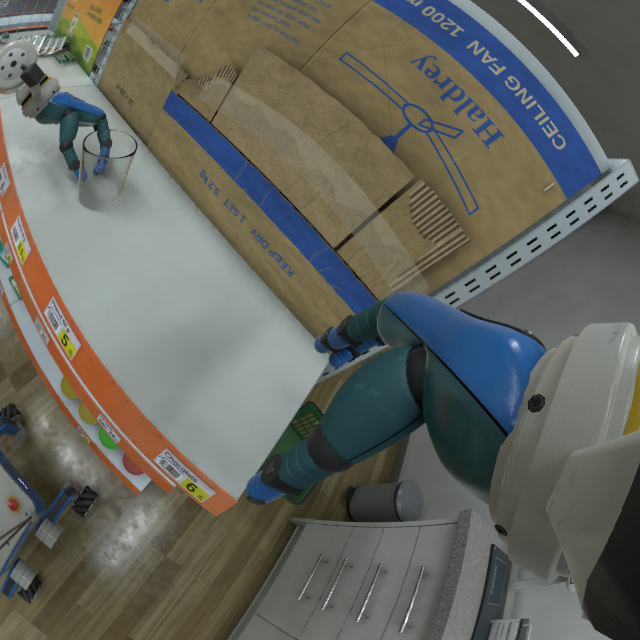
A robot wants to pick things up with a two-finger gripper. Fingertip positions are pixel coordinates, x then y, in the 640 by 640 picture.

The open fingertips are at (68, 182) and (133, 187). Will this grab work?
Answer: No

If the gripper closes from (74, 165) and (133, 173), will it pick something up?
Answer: Yes

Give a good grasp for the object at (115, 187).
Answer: [[72, 168], [132, 176]]

